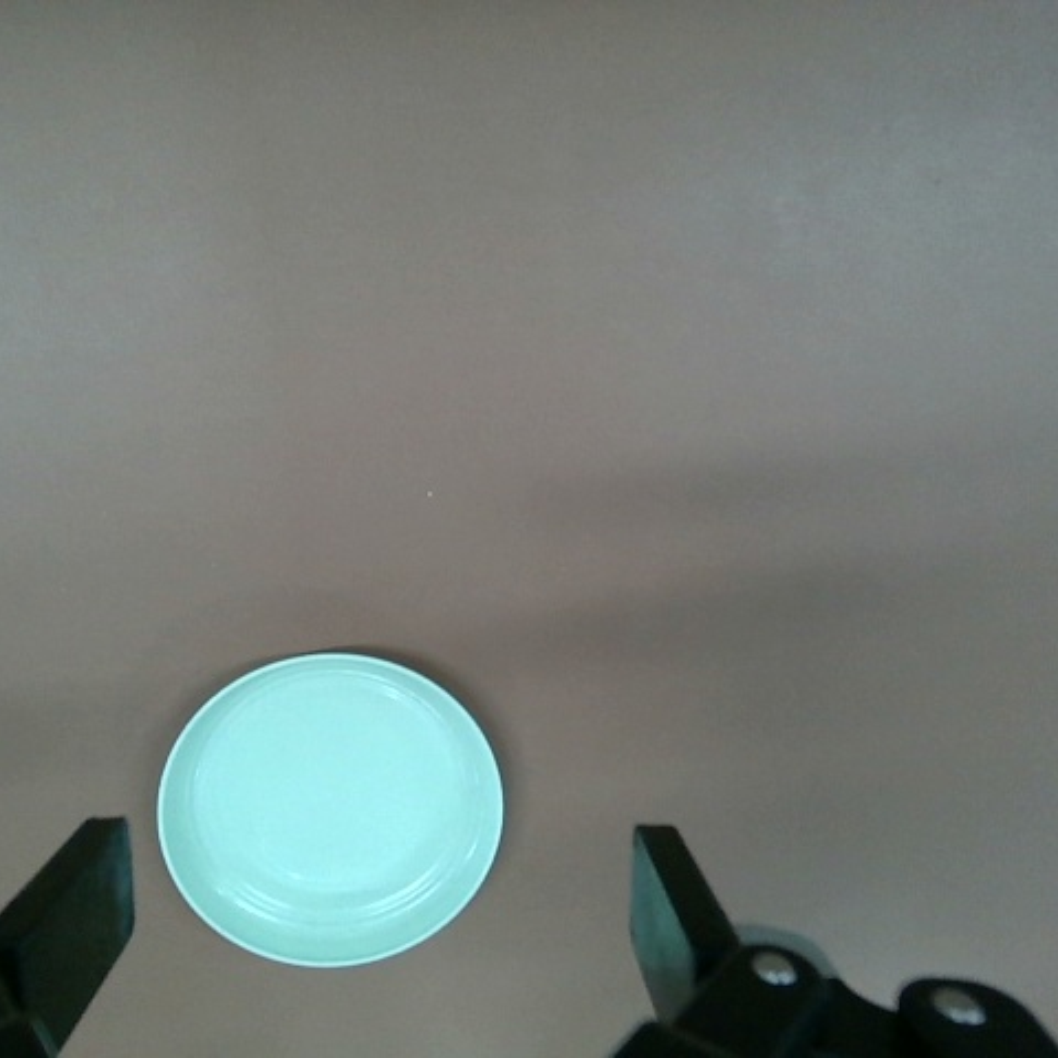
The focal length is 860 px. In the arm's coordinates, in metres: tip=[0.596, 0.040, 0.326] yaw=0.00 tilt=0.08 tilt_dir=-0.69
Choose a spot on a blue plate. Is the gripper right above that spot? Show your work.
Blue plate: at (331, 805)
Spot straight below the gripper: (383, 541)
Gap right in the picture: about -0.036 m
Gap up in the picture: about -0.160 m
Picture right, in the arm's axes = (cos(yaw), sin(yaw)) = (cos(0.00), sin(0.00)) = (1.000, 0.000)
Picture up, in the arm's axes = (-sin(yaw), cos(yaw)) = (0.000, 1.000)
Move = gap right * picture right + gap up * picture up = -0.036 * (1.000, 0.000) + (-0.160) * (0.000, 1.000) = (-0.036, -0.160) m
Target = tip + move = (0.596, 0.040) + (-0.036, -0.160) = (0.560, -0.120) m
Distance to move = sqrt((-0.036)^2 + (-0.160)^2) = 0.164 m
Lined up (within 0.02 m)? 0.164 >= 0.02, so no
